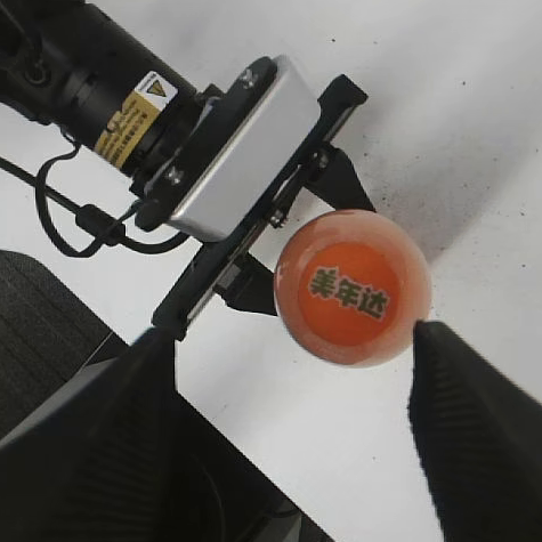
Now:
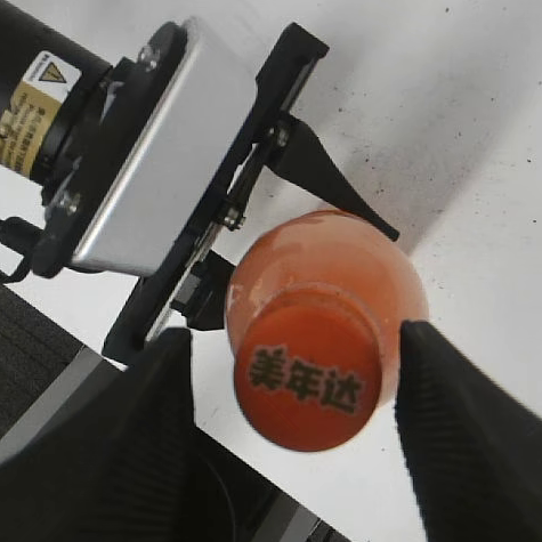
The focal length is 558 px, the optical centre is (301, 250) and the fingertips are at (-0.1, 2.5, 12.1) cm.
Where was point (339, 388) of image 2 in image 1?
[371, 300]
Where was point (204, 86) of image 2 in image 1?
[285, 102]
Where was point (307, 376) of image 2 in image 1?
[350, 290]
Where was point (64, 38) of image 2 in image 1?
[165, 64]
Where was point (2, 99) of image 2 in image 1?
[116, 102]
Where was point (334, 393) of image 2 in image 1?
[368, 303]
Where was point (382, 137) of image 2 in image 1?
[399, 180]
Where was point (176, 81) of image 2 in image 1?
[267, 96]
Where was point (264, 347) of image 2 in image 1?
[322, 268]
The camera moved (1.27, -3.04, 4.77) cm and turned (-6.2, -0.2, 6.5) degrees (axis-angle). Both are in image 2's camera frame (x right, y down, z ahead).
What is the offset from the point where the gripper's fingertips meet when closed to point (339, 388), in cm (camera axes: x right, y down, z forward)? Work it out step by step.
In image 1: (371, 300)
Lens distortion: small
Corrected for the turn = (371, 300) rotated by (6.2, 0.2, -6.5) degrees = (375, 231)
Shift in y = 231 - 388 = -157 px
Pixels from centre = 231 - 250 = -19 px
Depth = (focal length * move down - pixels from centre * move ahead) / shift = (558 * (-3.04) - (-19) * 4.77) / (-157) = (-1696.32 - (-90.63)) / (-157) = -1605.69 / (-157) = 10.2 cm
Right of the camera = (x - centre x) * depth / focal length = (339 - 301) * 10.2 / 558 = 0.7 cm
Down from the camera = (y - centre y) * depth / focal length = (388 - 250) * 10.2 / 558 = 2.5 cm
From the fingertips = (right, down, depth) - fingertips = (0.7, 2.5, 10.2) - (-0.1, 2.5, 12.1) = (0.8, 0.0, -1.9) cm
Between the fingers? yes
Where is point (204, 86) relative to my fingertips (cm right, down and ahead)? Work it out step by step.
In image 1: (285, 102)
Lens distortion: small
Corrected for the turn = (285, 102) rotated by (6.2, 0.2, -6.5) degrees = (266, 38)
Shift in x = 266 - 204 = 62 px
Pixels from centre = 266 - 301 = -35 px
Depth = (focal length * move right - pixels from centre * move ahead) / shift = (558 * 1.27 - (-35) * 4.77) / 62 = (708.66 - (-166.95)) / 62 = 875.61 / 62 = 14.1 cm
Right of the camera = (x - centre x) * depth / focal length = (204 - 301) * 14.1 / 558 = -2.5 cm
Down from the camera = (y - centre y) * depth / focal length = (86 - 250) * 14.1 / 558 = -4.1 cm
From the fingertips = (right, down, depth) - fingertips = (-2.5, -4.1, 14.1) - (-0.1, 2.5, 12.1) = (-2.4, -6.6, 2.0) cm
Between the fingers? no
